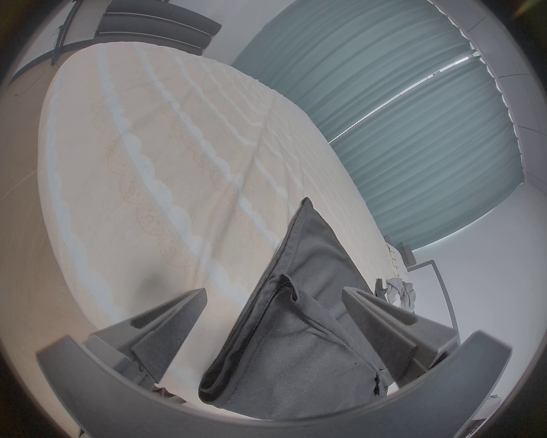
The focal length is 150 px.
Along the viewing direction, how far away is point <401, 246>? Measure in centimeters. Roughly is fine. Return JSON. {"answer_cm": 153}
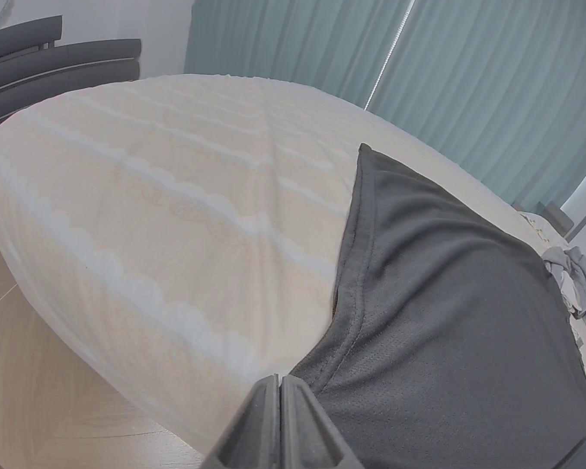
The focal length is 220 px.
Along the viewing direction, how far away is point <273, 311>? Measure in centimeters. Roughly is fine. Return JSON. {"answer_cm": 11}
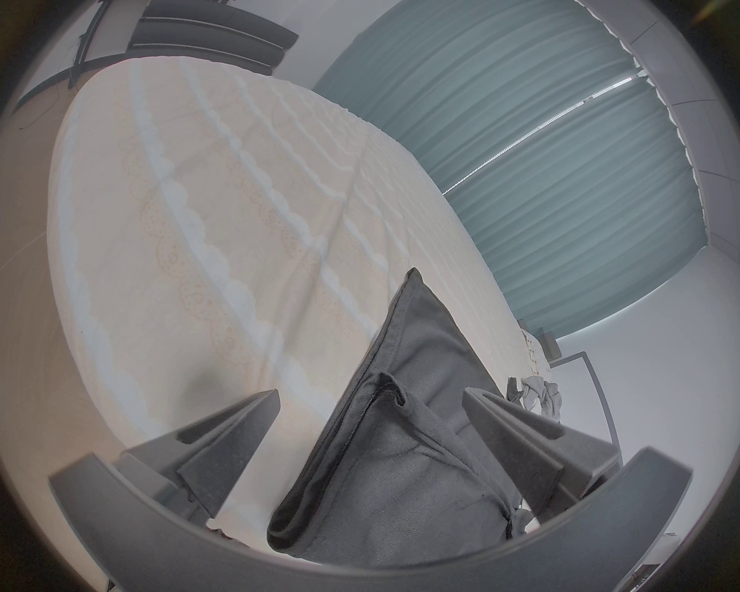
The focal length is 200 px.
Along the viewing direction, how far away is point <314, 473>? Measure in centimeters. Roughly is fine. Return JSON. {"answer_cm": 9}
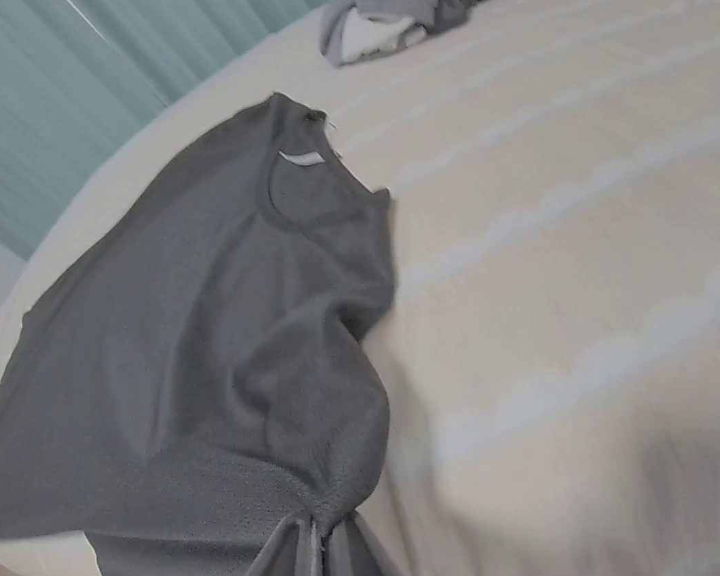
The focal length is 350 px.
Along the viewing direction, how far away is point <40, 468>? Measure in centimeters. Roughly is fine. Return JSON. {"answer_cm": 20}
